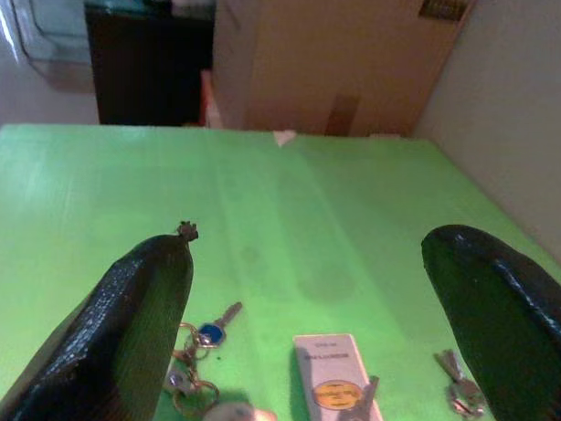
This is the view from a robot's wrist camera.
> State how much farther from the camera point (x=439, y=82) is than point (x=1, y=351). In cm, please.
~37.6 cm
> What's the range from the camera to point (x=420, y=32) in cm?
~54.1 cm
> I need to know if point (x=362, y=385) is closer than 13 cm to the camera. Write 1 for yes and 0 for no.
0
> Depth of point (x=351, y=129) from the viewer in cm?
~63.1 cm
> Under 70 cm from the camera, point (x=302, y=301)? Write 1 for yes and 0 for no.
1
> What is the depth value of point (x=155, y=143) in cm?
~46.3 cm
